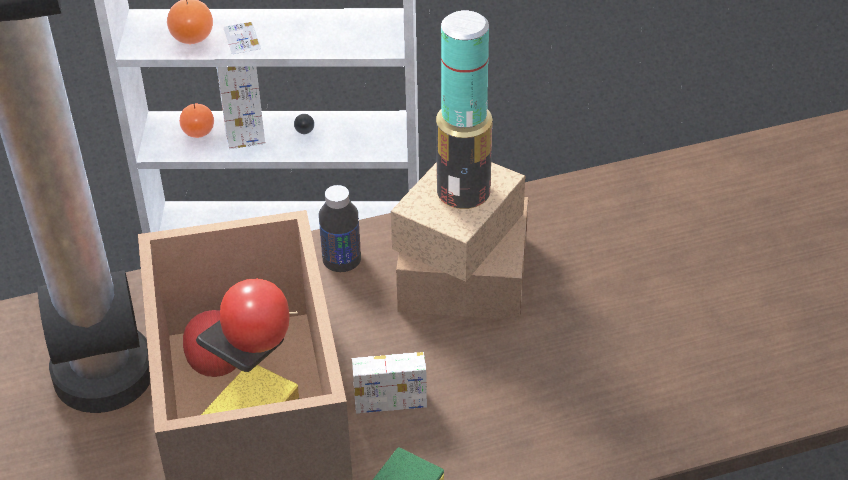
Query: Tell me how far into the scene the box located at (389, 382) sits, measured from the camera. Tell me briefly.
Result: I'd say 1.70m.
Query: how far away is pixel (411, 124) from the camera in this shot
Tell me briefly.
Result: Approximately 2.69m.
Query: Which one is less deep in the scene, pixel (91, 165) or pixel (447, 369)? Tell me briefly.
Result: Pixel (447, 369).
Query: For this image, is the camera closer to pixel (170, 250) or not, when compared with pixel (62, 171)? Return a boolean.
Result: False
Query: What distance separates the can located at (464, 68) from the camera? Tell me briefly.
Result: 1.63m from the camera.
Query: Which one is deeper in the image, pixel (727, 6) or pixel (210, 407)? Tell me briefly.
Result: Looks like pixel (727, 6).
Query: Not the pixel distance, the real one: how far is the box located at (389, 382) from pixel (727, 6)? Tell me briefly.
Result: I get 2.13m.
